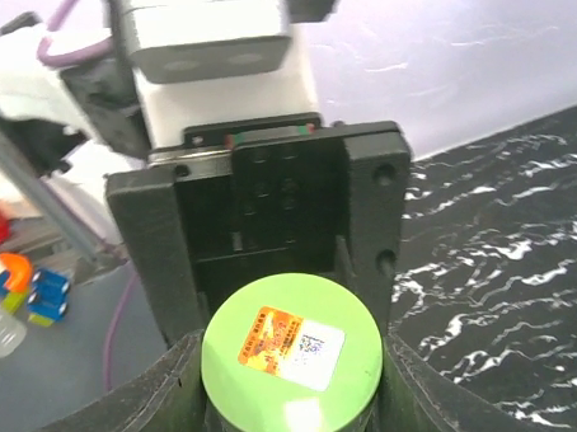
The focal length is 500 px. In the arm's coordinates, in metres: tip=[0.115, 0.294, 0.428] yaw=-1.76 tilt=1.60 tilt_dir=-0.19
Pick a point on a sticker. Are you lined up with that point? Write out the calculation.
Sticker: at (296, 350)
Where the gripper would land if lowered vertically: (294, 345)
Gap right in the image ≈ 0.005 m
Gap up in the image ≈ -0.009 m
Image right, in the arm's axes = (cos(yaw), sin(yaw)) = (cos(-1.76), sin(-1.76)) = (-0.188, -0.982)
Image up, in the arm's axes = (-sin(yaw), cos(yaw)) = (0.982, -0.188)
Move = gap right × image right + gap up × image up = 0.005 × (-0.188, -0.982) + (-0.009) × (0.982, -0.188) = (-0.010, -0.003) m
Goal = tip + move = (0.115, 0.294) + (-0.010, -0.003) = (0.105, 0.291) m
Length of the move = √((-0.010)² + (-0.003)²) = 0.010 m
Lined up (within 0.02 m)? 0.010 < 0.02, so yes
